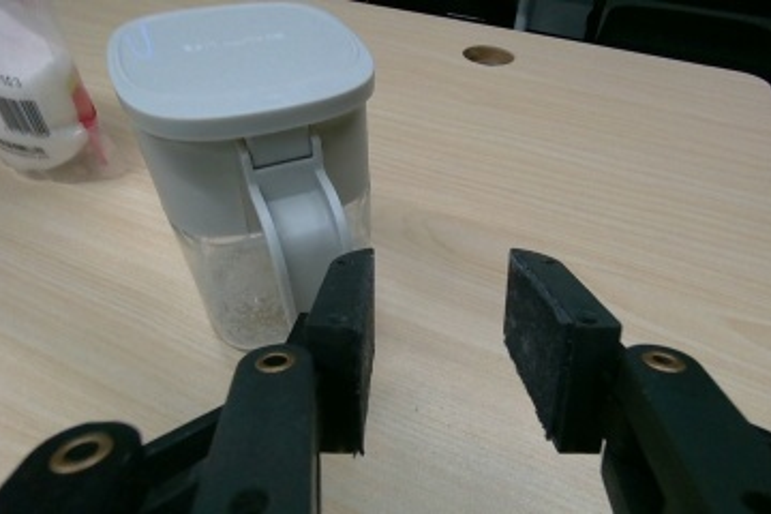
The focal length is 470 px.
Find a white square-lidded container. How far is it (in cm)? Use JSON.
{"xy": [243, 80], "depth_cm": 13.1}
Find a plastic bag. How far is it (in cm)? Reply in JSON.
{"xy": [13, 71], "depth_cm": 22.6}
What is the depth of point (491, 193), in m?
0.286
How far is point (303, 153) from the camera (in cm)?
13.6
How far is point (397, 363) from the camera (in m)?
0.198
